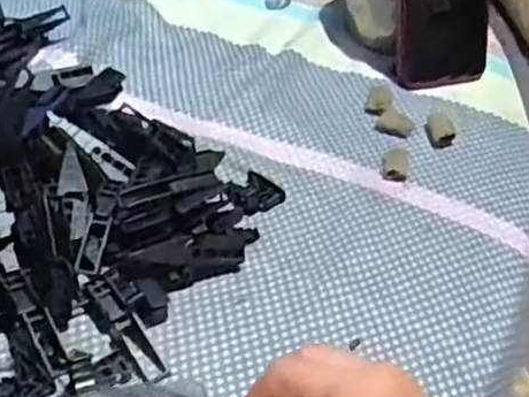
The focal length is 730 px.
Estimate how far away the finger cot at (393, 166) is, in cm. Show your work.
Endpoints: (395, 147), (395, 181)
True size: about 2.3 cm
Size in the image = 181 - 147 = 34 px
Distance = focal length * true size / size in the image = 730 * 2.3 / 34 = 49.4 cm
